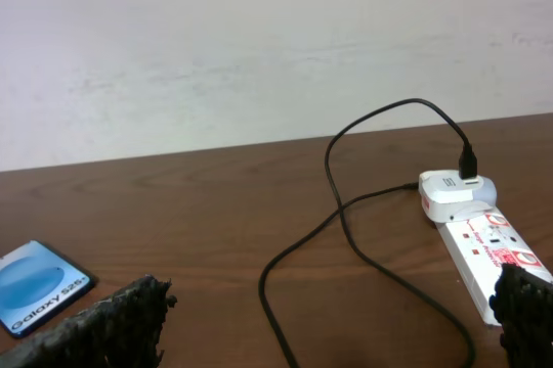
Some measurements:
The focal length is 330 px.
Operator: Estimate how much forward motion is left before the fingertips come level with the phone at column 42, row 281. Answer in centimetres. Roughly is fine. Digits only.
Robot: 20
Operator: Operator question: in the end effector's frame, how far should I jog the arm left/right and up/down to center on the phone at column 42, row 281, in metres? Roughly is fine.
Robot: left by 0.30; down by 0.17
